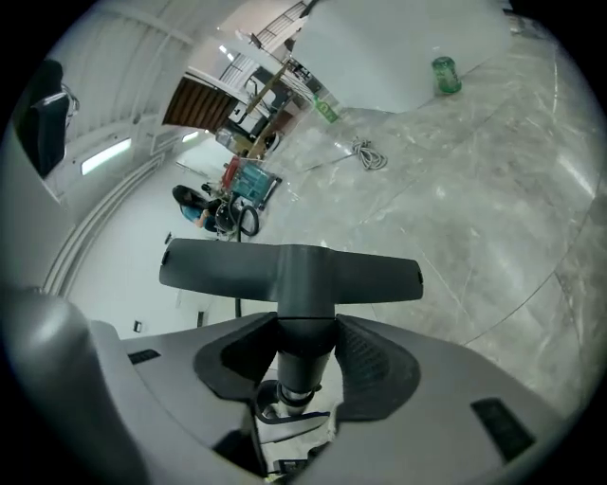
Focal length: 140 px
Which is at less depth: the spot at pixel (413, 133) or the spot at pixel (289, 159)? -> the spot at pixel (413, 133)
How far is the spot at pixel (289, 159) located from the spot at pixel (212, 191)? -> 3.09 metres
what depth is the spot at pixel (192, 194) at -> 1.36 metres
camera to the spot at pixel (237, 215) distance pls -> 1.20 metres
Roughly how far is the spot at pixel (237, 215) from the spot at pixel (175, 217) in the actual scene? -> 2.65 metres
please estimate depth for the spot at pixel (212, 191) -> 3.20 metres
